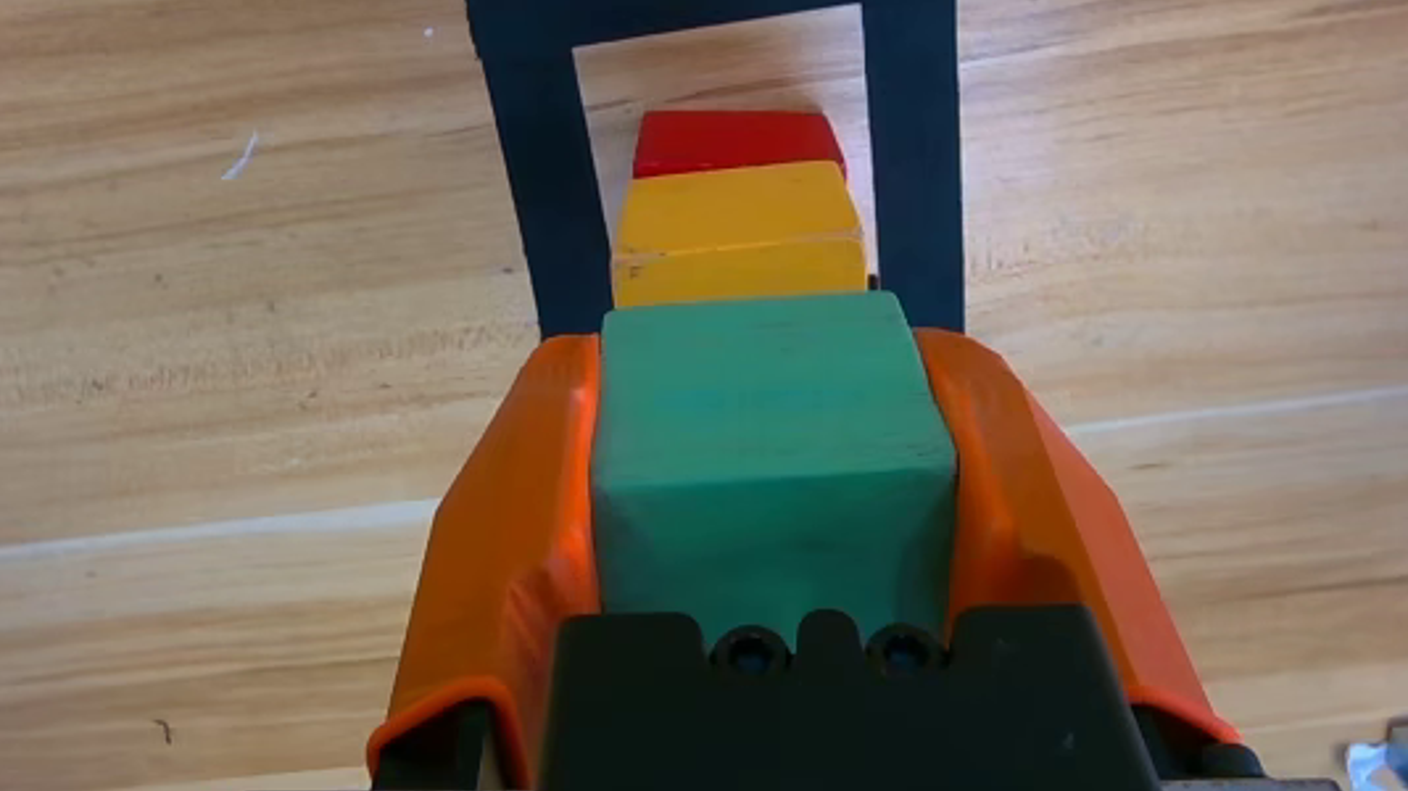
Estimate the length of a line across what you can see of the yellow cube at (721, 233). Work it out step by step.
Real size ≈ 3.5 cm
Edges: (618, 241), (857, 224)
Size in pixels = √((857 - 618)² + (241 - 224)²) = 240 px
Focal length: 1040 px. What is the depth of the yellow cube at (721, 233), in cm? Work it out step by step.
Depth = focal length × real size / size in pixels = 1040 × 3.5 / 240 = 15.2 cm
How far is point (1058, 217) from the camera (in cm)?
23.8
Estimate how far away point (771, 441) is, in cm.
11.6
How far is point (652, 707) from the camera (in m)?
0.074
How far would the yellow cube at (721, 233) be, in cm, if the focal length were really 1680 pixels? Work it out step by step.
Depth = focal length × real size / size in pixels = 1680 × 3.5 / 240 = 24.5 cm
